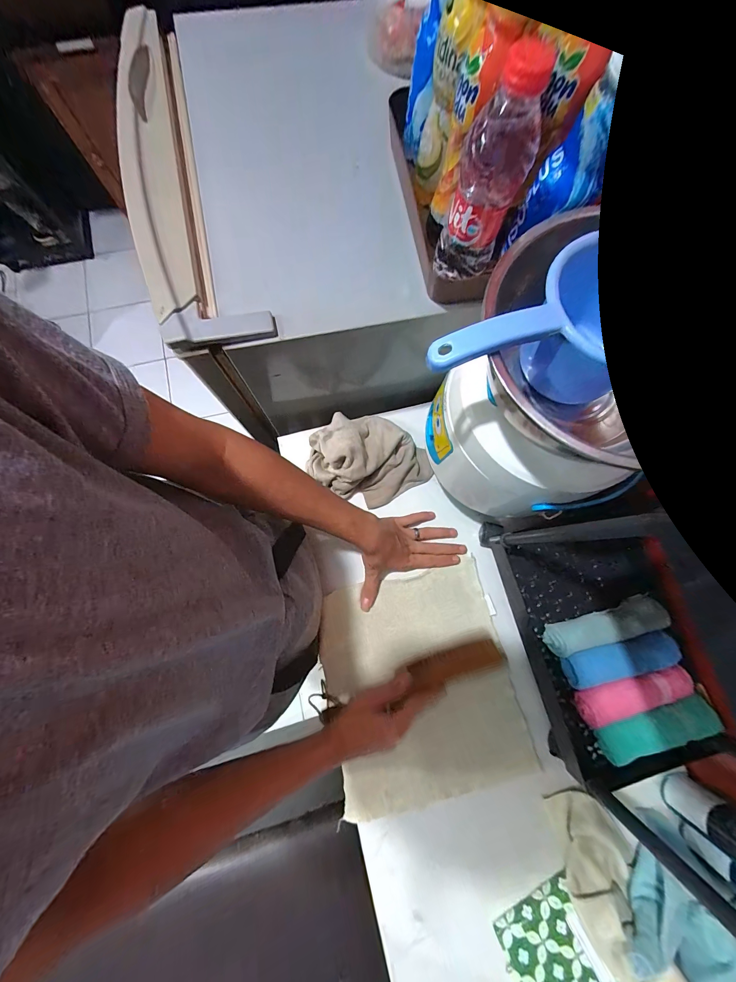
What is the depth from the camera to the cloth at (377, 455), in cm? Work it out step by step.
Edge pixels: (306, 470), (432, 470)
Real span across the view ≈ 19.5 cm
Apparent span = 432 − 306 = 126 px
Focal length ≈ 330 px
Distance = focal length × real span ÷ apparent span = 330 × 19.5 ÷ 126 = 51.1 cm
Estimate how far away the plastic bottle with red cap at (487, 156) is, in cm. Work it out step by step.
Edge pixels: (544, 40), (449, 278)
Real span across the view ≈ 23.0 cm
Apparent span = √((544 − 449)² + (278 − 40)²) = 256 px
Distance = focal length × real span ÷ apparent span = 330 × 23.0 ÷ 256 = 29.6 cm
